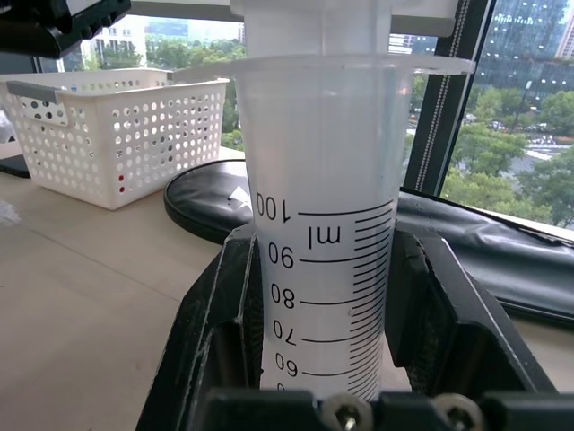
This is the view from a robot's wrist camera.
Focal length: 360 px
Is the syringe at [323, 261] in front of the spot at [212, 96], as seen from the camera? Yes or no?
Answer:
yes
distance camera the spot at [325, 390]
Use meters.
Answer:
0.089 m
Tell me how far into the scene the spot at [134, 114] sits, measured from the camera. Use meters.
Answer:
0.373 m
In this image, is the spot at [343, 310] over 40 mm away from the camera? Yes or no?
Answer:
yes
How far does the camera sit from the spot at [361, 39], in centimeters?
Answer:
6.8 cm
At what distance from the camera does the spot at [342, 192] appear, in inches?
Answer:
2.8 in
